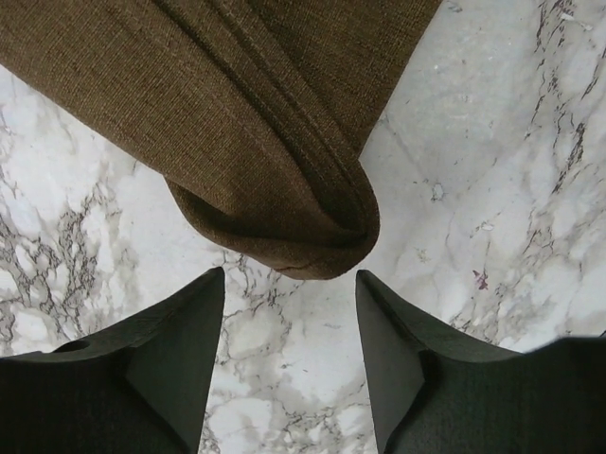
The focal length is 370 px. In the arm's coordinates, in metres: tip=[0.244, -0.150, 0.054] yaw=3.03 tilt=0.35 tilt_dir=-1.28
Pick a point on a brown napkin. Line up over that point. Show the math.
Brown napkin: pixel (251, 101)
Spot straight below the gripper: (291, 272)
Gap right in the picture: about -0.018 m
Gap up in the picture: about 0.062 m
Picture right, in the arm's axes = (cos(yaw), sin(yaw)) = (cos(3.03), sin(3.03)) = (-0.994, 0.111)
Picture up, in the arm's axes = (-sin(yaw), cos(yaw)) = (-0.111, -0.994)
Move = gap right * picture right + gap up * picture up = -0.018 * (-0.994, 0.111) + 0.062 * (-0.111, -0.994) = (0.011, -0.064) m
Target = tip + move = (0.244, -0.150) + (0.011, -0.064) = (0.255, -0.214) m
Distance to move = sqrt(0.011^2 + (-0.064)^2) = 0.065 m
Already lined up (within 0.02 m)? 0.065 >= 0.02, so no
